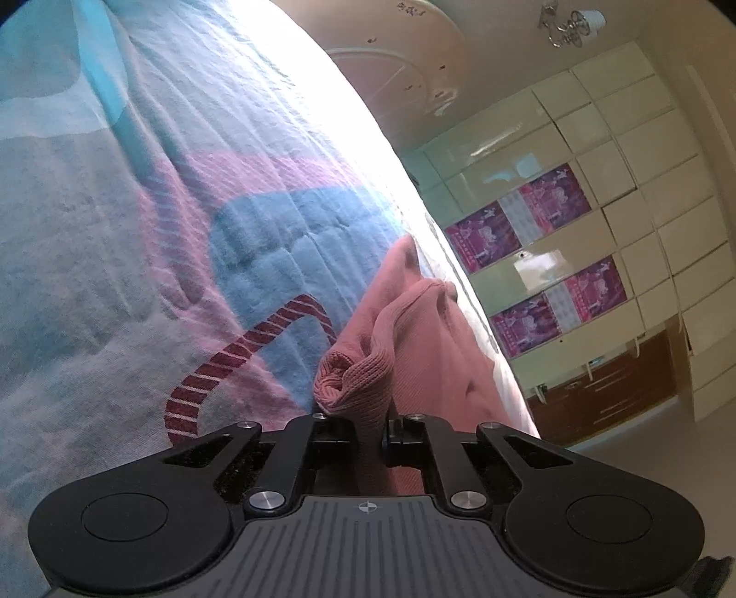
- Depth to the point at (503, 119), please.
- 209 cm.
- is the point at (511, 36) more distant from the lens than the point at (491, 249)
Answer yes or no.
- No.
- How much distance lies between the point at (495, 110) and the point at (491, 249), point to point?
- 107 cm.
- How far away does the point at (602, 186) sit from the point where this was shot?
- 200 cm.
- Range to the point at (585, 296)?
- 234 cm.
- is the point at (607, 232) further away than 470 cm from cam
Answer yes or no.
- No.
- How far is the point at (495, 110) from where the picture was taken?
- 208 cm.
